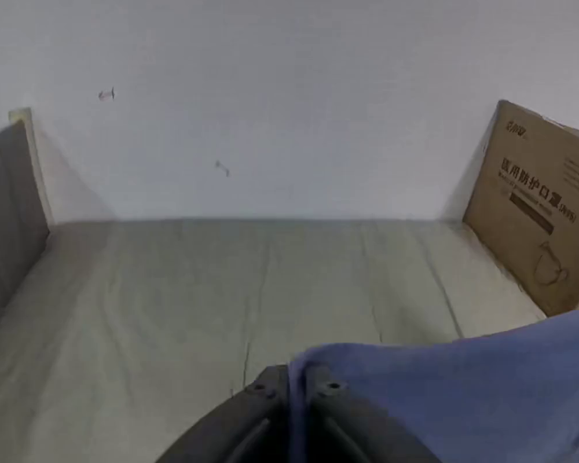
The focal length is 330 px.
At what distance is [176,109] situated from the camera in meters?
0.86

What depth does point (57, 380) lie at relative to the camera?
19.68 inches

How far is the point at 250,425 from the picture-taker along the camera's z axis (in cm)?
7.4

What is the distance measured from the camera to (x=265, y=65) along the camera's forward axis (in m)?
0.84

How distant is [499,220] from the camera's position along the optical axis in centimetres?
103.1

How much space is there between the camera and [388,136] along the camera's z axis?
39.88 inches

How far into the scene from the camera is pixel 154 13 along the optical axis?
702 mm

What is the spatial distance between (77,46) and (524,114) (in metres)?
1.40

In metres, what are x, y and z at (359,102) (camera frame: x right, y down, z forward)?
(0.213, -0.395, 0.939)

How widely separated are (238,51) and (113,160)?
490mm

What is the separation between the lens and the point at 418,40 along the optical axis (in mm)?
846

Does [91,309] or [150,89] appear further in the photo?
[150,89]

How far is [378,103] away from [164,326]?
0.86 meters

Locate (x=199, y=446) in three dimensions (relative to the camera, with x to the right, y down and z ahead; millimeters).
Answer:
(-21, 50, 64)

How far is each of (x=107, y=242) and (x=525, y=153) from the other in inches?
53.48

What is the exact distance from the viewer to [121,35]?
2.339ft

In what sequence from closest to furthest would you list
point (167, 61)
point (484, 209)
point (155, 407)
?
point (155, 407) < point (167, 61) < point (484, 209)

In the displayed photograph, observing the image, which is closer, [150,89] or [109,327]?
[109,327]

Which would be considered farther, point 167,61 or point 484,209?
point 484,209

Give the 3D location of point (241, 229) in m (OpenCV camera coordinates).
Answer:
(-0.150, -0.006, 1.015)

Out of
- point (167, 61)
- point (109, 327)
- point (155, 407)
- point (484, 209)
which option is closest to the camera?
point (155, 407)

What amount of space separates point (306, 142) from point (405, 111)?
341 millimetres

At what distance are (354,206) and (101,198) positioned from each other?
85.7 cm
